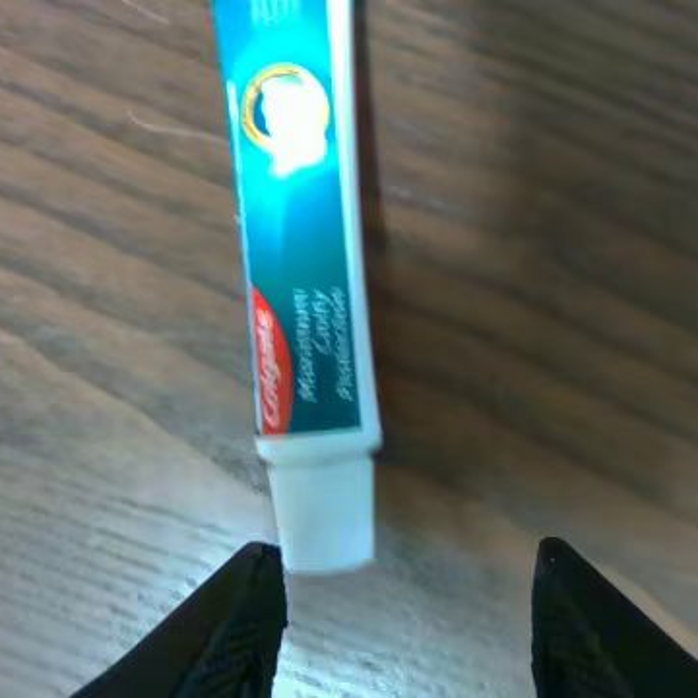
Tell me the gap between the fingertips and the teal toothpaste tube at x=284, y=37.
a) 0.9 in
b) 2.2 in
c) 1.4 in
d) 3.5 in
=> d
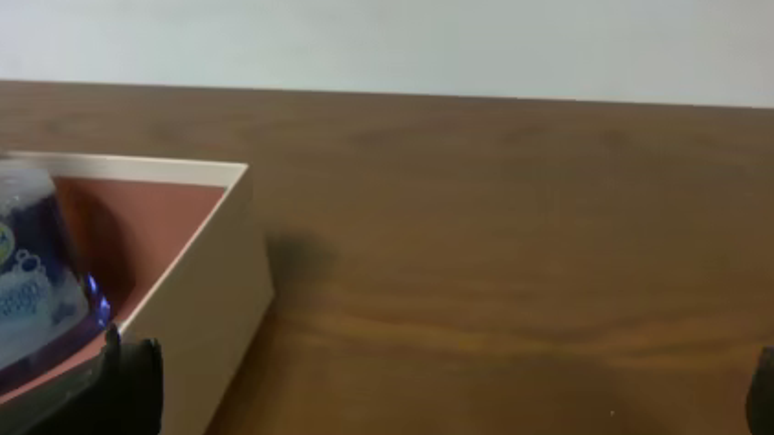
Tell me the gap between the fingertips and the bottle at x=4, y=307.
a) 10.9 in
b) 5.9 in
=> a
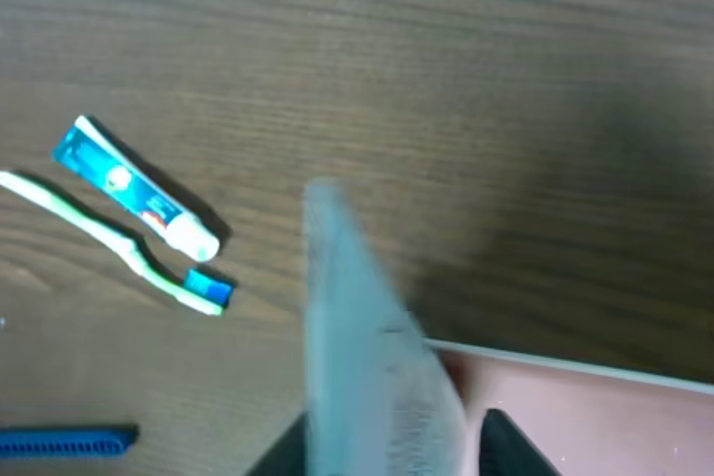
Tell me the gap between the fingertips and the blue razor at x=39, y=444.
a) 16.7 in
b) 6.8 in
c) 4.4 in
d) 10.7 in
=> d
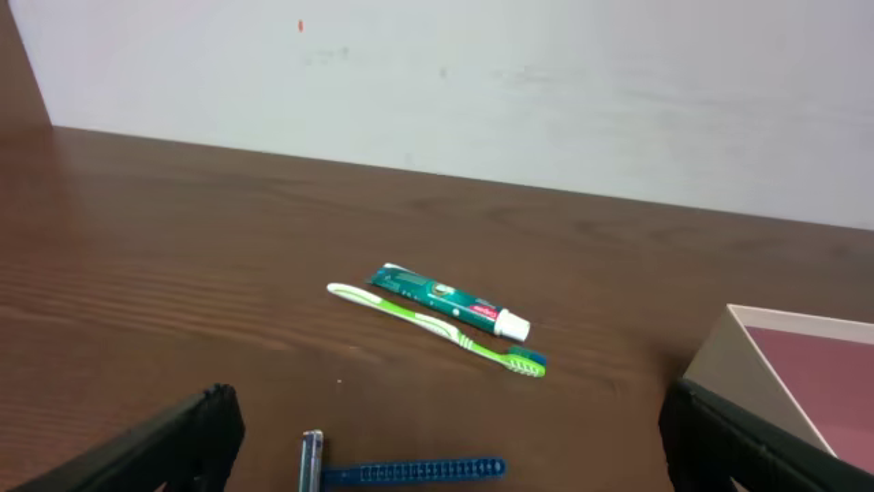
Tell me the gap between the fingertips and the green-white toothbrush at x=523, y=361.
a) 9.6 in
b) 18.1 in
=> a
